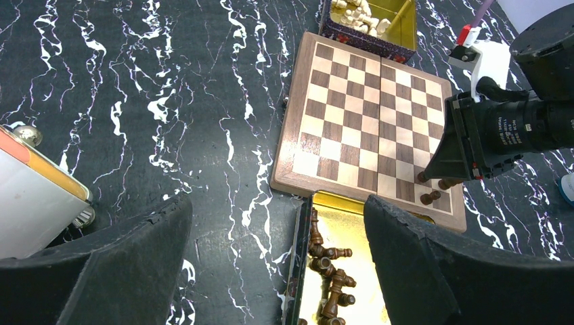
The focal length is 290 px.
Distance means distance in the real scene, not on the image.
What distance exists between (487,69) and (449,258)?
1.057 ft

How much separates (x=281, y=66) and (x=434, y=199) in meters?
0.309

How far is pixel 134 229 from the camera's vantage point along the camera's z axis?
3.68 inches

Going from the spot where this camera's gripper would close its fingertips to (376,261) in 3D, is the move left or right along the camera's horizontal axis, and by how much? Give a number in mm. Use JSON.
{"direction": "right", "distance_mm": 44}

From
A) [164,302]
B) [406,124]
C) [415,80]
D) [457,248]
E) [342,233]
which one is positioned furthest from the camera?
[415,80]

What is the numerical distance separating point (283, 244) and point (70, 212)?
0.227m

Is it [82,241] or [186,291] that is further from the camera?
[186,291]

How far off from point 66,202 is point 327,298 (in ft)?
0.934

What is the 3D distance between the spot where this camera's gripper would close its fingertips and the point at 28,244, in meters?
0.199

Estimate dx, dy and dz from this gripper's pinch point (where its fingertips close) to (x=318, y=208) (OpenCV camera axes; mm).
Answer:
(51, 39, 243)

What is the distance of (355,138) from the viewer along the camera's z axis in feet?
1.407

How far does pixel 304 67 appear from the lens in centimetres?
46.4

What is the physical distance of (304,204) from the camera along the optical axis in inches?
14.12

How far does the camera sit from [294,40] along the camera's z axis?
0.520 m

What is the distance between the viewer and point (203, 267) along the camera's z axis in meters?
0.333

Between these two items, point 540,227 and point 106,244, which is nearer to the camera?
point 106,244

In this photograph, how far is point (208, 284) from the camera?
1.073ft

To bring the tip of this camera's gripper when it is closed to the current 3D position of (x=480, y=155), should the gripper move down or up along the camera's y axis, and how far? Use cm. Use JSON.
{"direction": "up", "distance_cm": 2.9}

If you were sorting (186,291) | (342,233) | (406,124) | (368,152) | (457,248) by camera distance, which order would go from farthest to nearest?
(406,124)
(368,152)
(342,233)
(186,291)
(457,248)

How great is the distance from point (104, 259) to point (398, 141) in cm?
43.8

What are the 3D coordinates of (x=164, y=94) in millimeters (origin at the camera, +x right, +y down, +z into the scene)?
(-165, -100, 413)

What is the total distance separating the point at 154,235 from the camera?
4.11 inches

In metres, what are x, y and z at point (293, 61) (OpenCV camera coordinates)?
(0.020, -0.176, 0.498)

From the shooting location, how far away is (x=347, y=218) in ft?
1.301

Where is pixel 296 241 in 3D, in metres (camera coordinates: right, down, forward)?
(0.018, 0.092, 0.354)

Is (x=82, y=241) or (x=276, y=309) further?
(x=276, y=309)

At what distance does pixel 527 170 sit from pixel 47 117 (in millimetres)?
759
